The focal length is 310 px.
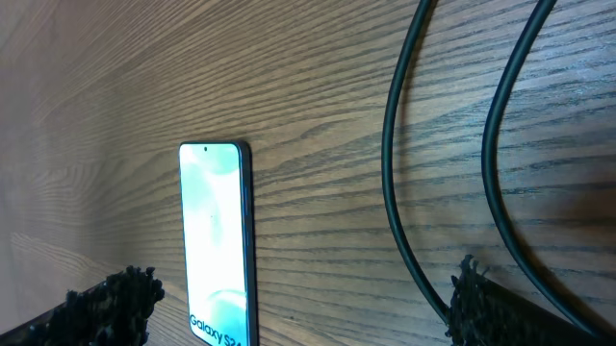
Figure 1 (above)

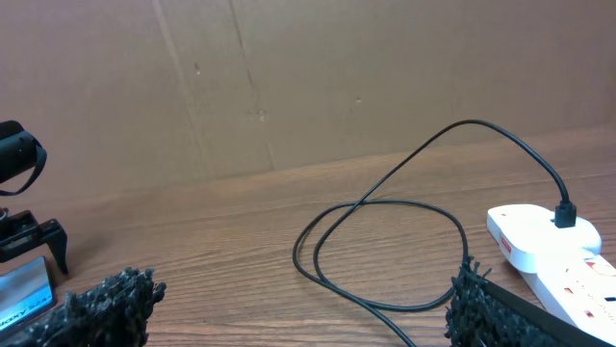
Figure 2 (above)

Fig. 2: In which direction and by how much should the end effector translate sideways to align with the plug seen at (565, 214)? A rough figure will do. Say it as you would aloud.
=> Right by two hundred twenty-three millimetres.
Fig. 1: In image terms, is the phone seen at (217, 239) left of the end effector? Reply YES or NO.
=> YES.
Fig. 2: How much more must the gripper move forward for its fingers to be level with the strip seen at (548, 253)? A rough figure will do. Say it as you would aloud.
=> One hundred forty-one millimetres.
